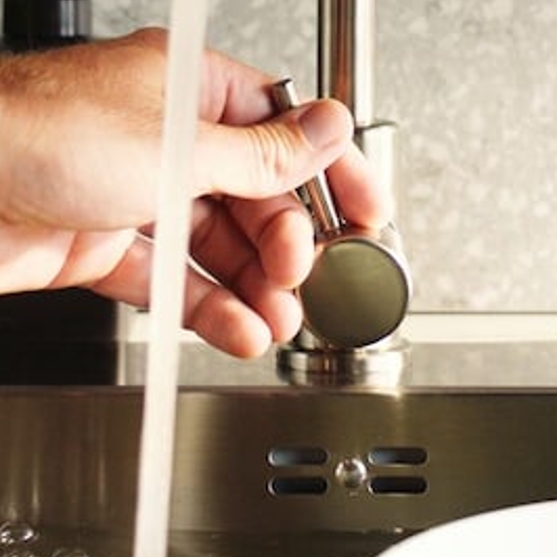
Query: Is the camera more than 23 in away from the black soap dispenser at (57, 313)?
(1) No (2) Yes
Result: (2)
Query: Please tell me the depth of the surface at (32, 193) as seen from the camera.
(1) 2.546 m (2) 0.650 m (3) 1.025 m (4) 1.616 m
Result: (3)
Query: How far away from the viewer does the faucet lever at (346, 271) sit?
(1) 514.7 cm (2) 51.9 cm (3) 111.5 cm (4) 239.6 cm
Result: (3)
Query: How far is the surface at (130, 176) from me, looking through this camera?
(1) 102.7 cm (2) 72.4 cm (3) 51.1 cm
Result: (1)
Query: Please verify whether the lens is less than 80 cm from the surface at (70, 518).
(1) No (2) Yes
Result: (1)
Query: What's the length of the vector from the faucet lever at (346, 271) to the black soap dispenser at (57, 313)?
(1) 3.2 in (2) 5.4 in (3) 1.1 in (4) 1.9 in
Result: (2)
